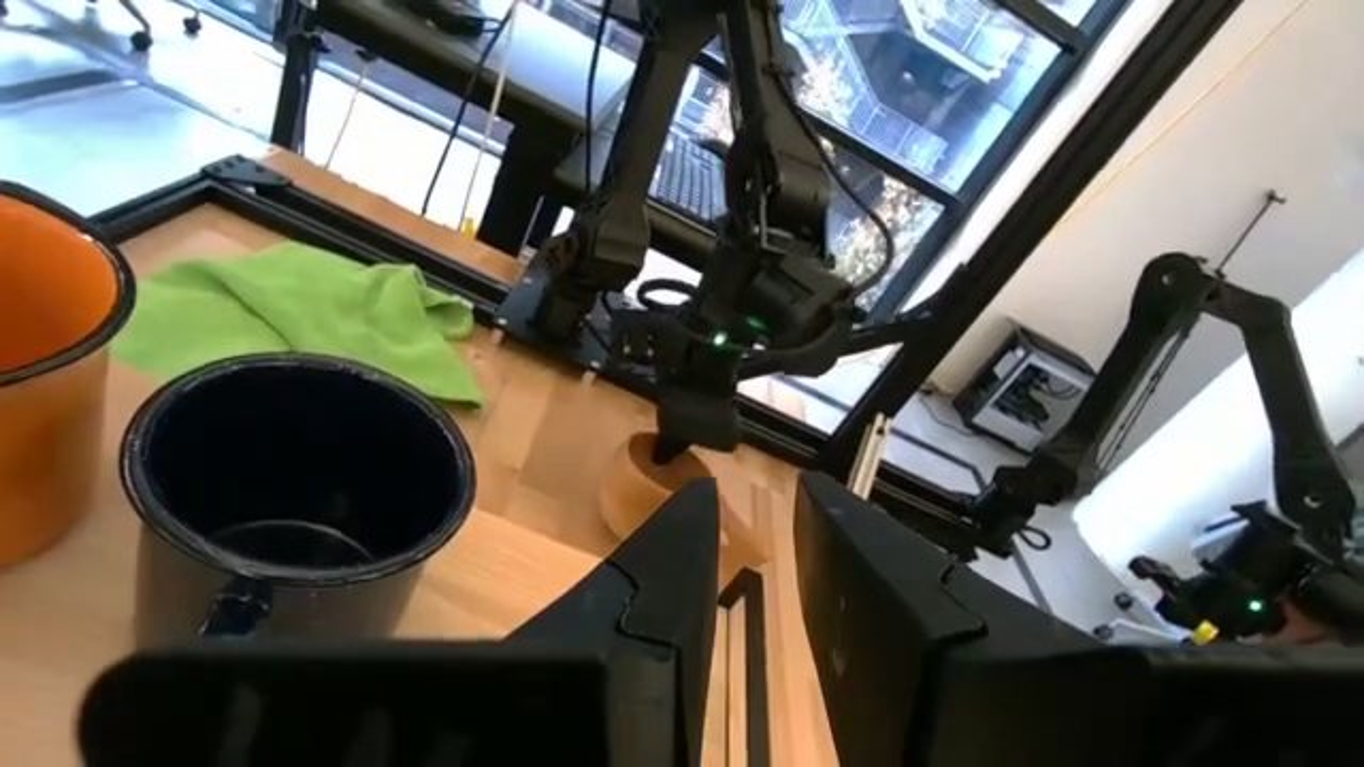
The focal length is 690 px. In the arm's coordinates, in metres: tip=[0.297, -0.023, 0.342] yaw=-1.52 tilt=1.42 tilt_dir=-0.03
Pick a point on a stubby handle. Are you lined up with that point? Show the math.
Stubby handle: at (239, 610)
Going straight down, the gripper lands: below the image
Gap right in the image ≈ -0.083 m
Gap up in the image ≈ 0.053 m
Image right, in the arm's axes = (cos(yaw), sin(yaw)) = (cos(-1.52), sin(-1.52)) = (0.051, -0.999)
Image up, in the arm's axes = (-sin(yaw), cos(yaw)) = (0.999, 0.051)
Move = gap right * image right + gap up * image up = -0.083 * (0.051, -0.999) + 0.053 * (0.999, 0.051) = (0.049, 0.086) m
New position = tip + move = (0.297, -0.023) + (0.049, 0.086) = (0.346, 0.063) m
Distance to move = sqrt(0.049^2 + 0.086^2) = 0.099 m
Lined up (within 0.02 m)? 0.099 >= 0.02, so no
